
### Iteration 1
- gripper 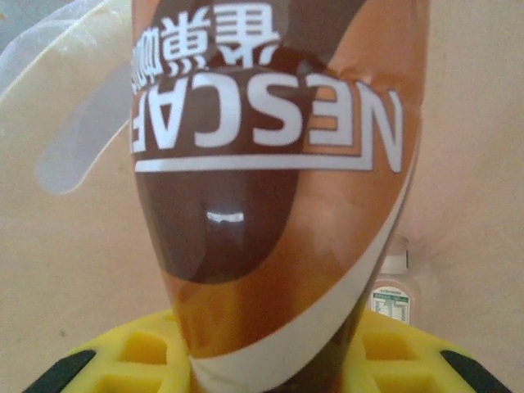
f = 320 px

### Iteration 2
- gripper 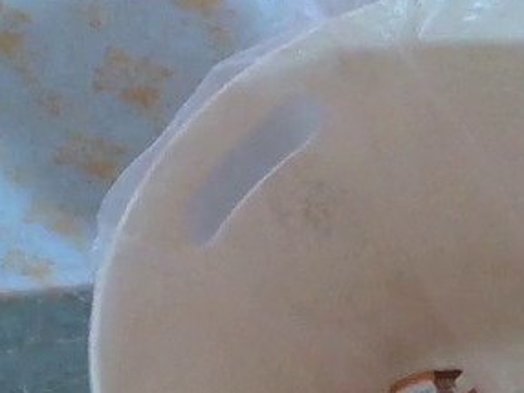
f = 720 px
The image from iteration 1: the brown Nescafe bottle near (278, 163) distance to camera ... 1.9 in
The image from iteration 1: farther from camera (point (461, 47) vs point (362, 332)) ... point (461, 47)
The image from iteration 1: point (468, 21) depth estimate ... 5.0 in
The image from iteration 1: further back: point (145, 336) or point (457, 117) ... point (457, 117)
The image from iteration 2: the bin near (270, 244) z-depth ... 14.4 in
